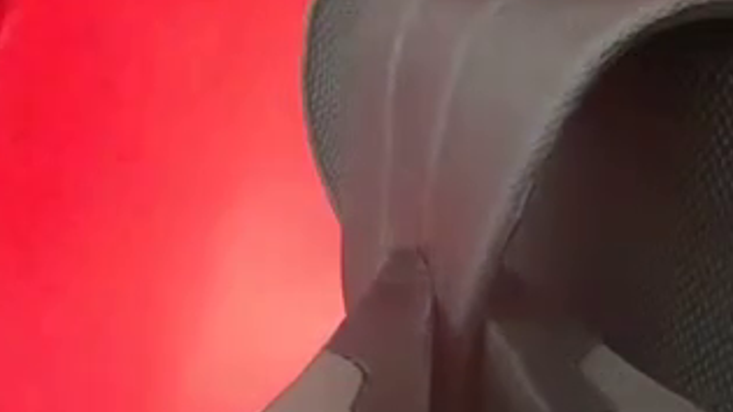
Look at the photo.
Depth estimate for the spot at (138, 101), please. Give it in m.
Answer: about 0.321 m
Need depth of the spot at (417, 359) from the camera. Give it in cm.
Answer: about 7.3 cm
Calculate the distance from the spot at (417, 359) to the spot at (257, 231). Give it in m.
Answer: about 0.211 m
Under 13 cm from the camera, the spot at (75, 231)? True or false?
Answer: false
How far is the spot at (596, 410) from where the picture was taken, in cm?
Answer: about 6.4 cm
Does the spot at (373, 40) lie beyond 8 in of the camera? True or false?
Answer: false
